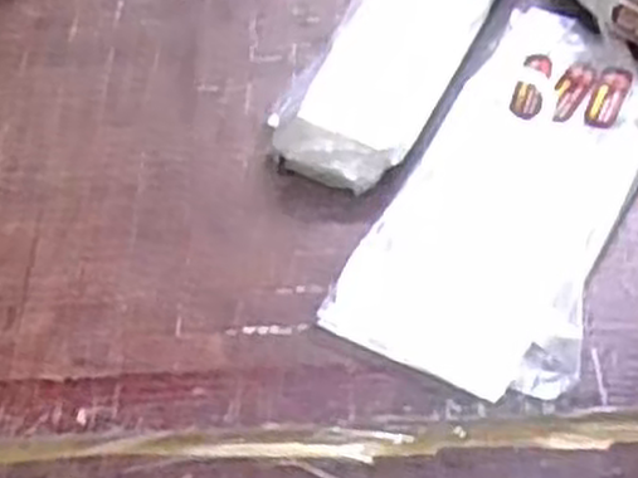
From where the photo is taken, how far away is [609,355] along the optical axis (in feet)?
1.696

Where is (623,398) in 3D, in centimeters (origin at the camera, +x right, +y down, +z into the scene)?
(15.3, 8.0, 50.3)

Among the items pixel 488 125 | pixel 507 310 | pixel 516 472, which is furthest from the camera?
pixel 488 125

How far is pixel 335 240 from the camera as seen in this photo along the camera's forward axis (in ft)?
1.829

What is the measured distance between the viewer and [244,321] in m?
0.530

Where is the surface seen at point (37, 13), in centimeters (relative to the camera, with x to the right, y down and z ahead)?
(-18.5, -14.9, 66.6)

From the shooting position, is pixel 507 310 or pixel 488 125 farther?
pixel 488 125

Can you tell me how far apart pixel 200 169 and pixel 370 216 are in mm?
105

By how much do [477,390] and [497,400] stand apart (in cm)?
1.1

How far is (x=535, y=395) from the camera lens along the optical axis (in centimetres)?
49.7

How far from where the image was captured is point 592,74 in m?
0.616

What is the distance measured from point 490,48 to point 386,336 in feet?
0.707

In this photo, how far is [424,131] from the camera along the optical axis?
592mm

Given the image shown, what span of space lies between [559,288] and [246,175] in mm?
189

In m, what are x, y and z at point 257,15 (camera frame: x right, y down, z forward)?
(-0.041, -0.149, 0.668)

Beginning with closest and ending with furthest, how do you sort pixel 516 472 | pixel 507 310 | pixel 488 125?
pixel 516 472, pixel 507 310, pixel 488 125

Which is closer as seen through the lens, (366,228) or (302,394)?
(302,394)

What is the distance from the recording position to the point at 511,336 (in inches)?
20.57

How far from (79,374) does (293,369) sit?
10.7 cm

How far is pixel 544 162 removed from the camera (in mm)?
586

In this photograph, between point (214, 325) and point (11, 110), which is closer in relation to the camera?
point (214, 325)

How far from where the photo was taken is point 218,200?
22.65 inches

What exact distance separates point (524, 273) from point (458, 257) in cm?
3.6
